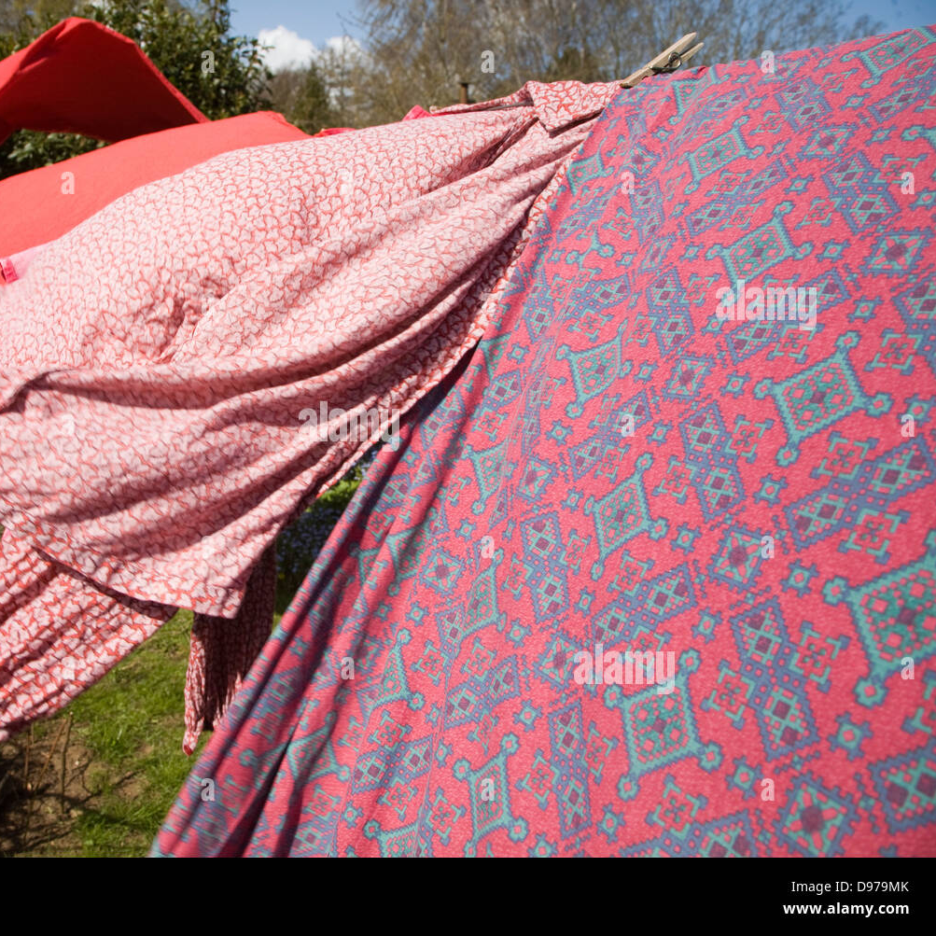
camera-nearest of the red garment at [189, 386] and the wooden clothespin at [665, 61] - The red garment.
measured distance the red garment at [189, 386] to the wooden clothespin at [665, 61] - 19.2 inches.
